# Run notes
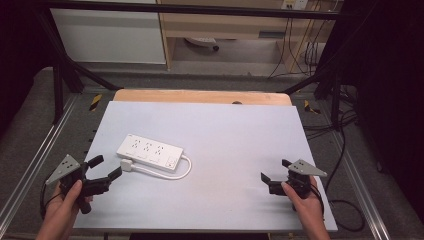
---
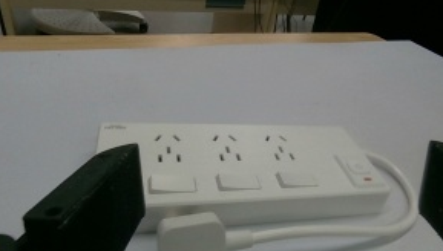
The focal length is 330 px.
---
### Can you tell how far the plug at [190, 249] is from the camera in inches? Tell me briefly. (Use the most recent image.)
I'd estimate 7.0 inches.

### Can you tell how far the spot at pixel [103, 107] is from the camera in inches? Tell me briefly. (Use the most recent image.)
It's 12.5 inches away.

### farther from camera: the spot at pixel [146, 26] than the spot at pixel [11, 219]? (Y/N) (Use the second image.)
Y

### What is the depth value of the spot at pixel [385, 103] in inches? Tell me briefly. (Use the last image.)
I'd estimate 16.7 inches.

